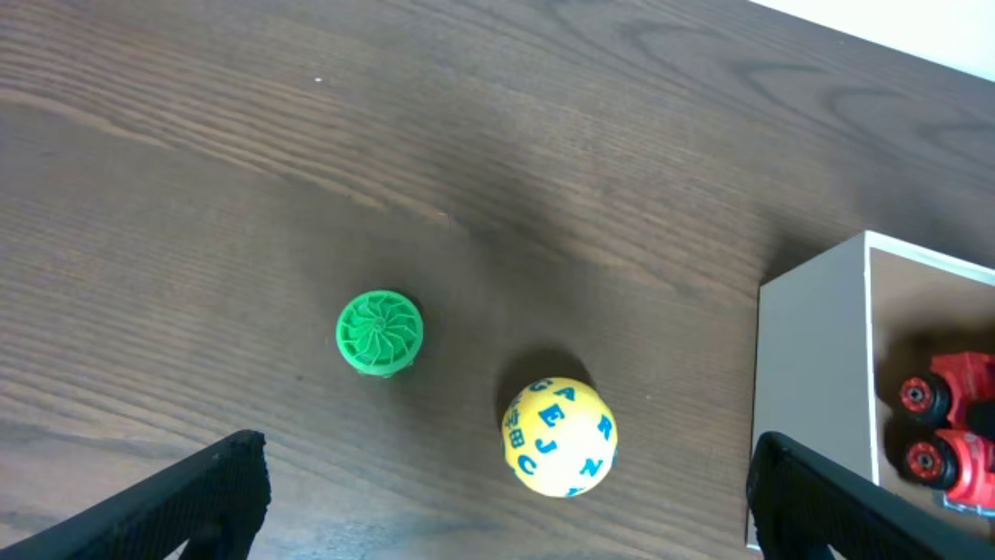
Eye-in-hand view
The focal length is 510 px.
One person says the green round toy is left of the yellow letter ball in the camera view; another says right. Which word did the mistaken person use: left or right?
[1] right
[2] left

[1] right

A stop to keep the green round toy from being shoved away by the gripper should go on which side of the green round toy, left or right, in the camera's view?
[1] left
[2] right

[1] left

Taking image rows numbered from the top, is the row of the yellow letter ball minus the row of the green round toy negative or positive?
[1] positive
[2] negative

[1] positive

